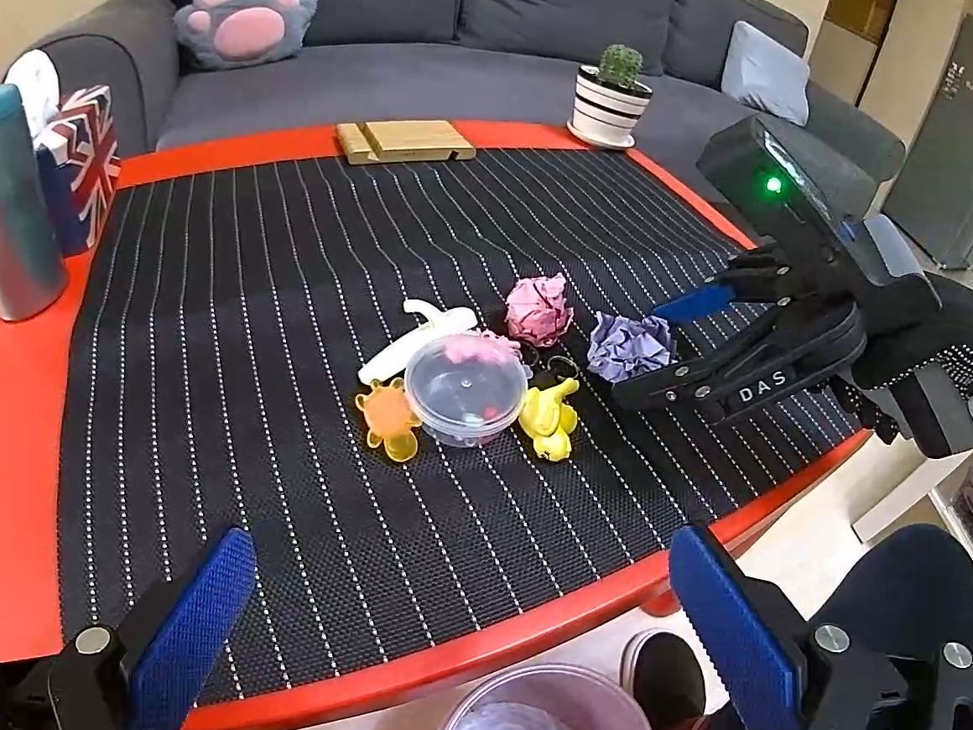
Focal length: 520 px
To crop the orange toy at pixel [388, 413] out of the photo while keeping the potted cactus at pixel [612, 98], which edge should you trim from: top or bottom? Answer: Bottom
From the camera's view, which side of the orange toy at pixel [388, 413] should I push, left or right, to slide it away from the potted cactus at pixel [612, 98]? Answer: Right
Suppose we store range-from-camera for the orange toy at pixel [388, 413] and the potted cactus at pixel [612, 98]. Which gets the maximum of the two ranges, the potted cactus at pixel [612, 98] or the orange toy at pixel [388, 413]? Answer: The potted cactus
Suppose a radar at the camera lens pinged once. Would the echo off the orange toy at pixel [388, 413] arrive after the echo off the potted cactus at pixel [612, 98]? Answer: No
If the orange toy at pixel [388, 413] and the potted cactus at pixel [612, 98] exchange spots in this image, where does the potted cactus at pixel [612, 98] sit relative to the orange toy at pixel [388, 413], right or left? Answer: Left
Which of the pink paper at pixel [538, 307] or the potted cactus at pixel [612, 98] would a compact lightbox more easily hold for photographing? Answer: The pink paper
